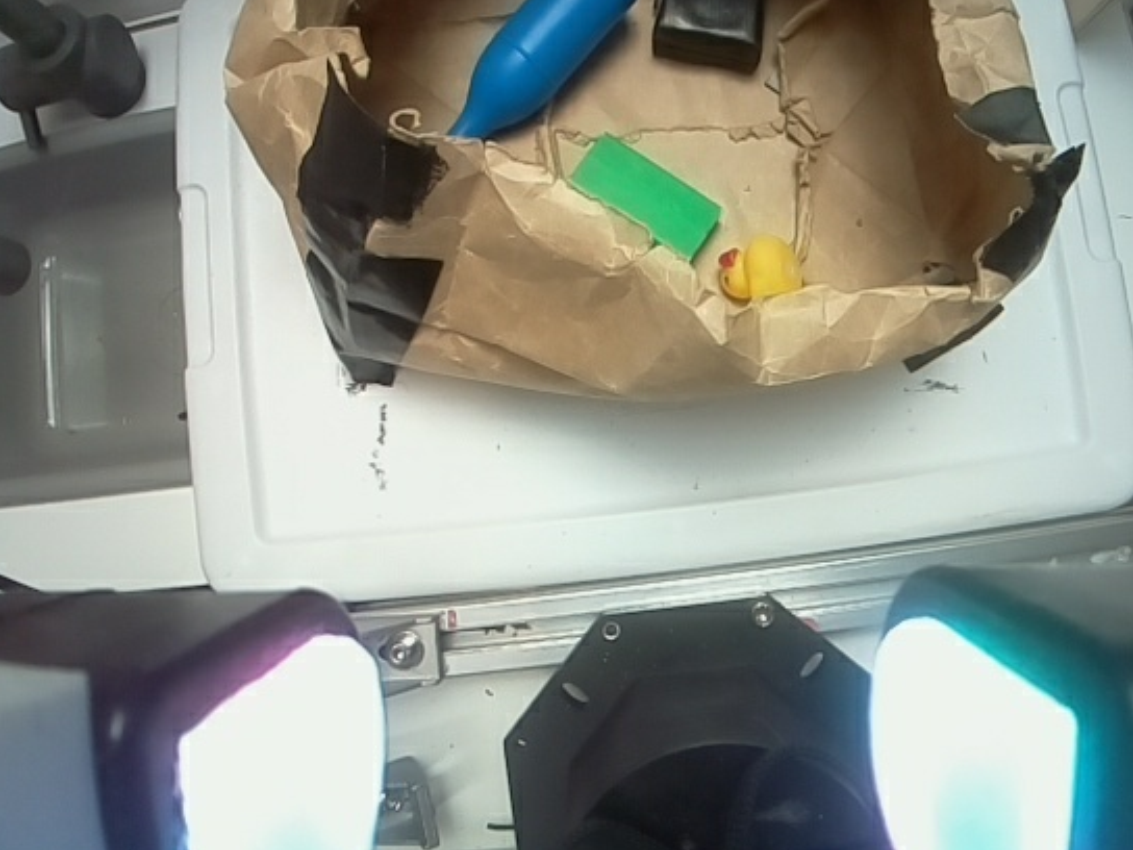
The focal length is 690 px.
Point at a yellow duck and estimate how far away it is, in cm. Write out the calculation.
Pixel: (767, 269)
Edges: (721, 277), (796, 258)
Apparent size = sqrt((796 - 721)**2 + (277 - 258)**2) = 77 px
Actual size ~ 3.1 cm
Depth = focal length * actual size / apparent size = 690 * 3.1 / 77 = 27.8 cm
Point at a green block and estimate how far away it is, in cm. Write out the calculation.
Pixel: (613, 176)
Edges: (586, 157), (708, 234)
Apparent size = sqrt((708 - 586)**2 + (234 - 157)**2) = 144 px
Actual size ~ 6.0 cm
Depth = focal length * actual size / apparent size = 690 * 6.0 / 144 = 28.8 cm
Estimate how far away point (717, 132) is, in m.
0.303
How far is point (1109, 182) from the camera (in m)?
0.291
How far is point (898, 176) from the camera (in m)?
0.293
